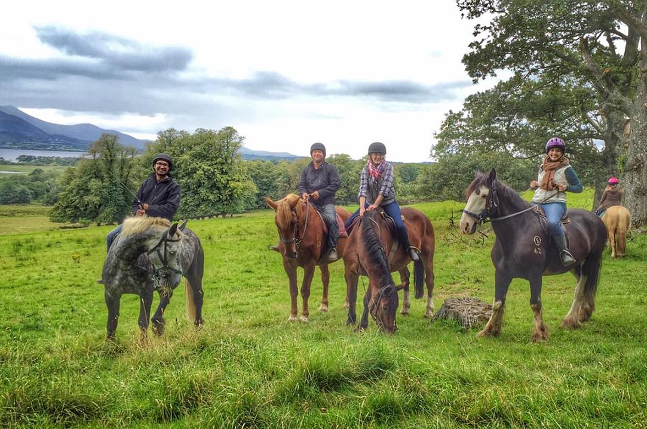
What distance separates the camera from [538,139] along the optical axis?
59.3ft

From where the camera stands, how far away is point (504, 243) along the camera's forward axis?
277 inches

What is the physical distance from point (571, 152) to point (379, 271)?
16.7 m

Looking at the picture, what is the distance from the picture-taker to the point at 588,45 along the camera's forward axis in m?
16.8

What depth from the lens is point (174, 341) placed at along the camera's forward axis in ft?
18.6

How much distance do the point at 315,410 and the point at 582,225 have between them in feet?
21.6

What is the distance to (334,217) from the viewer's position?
9.52m

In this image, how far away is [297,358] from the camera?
4504 millimetres

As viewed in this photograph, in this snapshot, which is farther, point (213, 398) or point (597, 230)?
point (597, 230)

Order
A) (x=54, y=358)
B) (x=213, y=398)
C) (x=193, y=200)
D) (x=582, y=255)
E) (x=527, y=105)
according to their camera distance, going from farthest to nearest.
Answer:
(x=193, y=200)
(x=527, y=105)
(x=582, y=255)
(x=54, y=358)
(x=213, y=398)

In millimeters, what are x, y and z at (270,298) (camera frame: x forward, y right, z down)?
(11922, -1582, 2488)

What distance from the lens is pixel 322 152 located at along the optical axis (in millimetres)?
9406

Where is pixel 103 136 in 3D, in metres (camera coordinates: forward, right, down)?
(39.88, -21.88, -7.73)

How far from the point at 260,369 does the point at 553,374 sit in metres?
3.36

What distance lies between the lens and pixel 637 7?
12594 mm

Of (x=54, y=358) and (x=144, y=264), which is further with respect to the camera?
(x=144, y=264)

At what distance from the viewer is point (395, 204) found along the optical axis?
839cm

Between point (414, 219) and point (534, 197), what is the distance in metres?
2.71

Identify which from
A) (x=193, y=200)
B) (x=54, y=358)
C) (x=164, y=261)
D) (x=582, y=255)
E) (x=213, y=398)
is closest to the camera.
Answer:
(x=213, y=398)

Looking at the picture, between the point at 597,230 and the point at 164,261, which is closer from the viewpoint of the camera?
the point at 164,261

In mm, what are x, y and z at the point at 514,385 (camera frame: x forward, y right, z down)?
(4176, 1986, 1781)

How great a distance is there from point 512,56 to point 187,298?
1572 cm

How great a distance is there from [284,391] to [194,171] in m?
40.4
